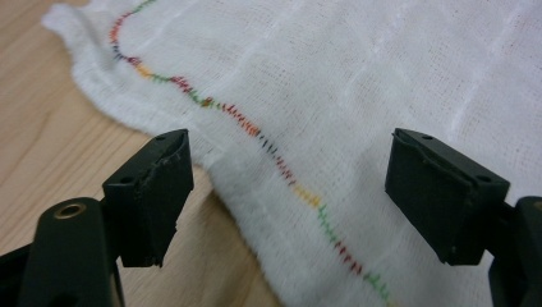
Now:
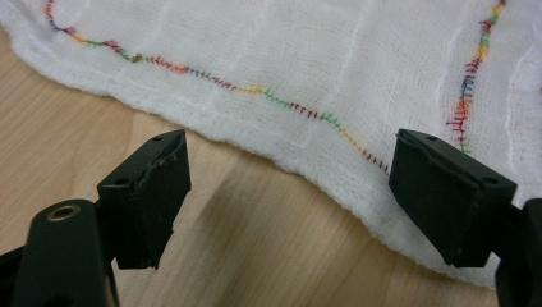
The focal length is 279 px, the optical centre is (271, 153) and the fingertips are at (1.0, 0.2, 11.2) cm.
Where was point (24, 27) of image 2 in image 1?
[88, 52]
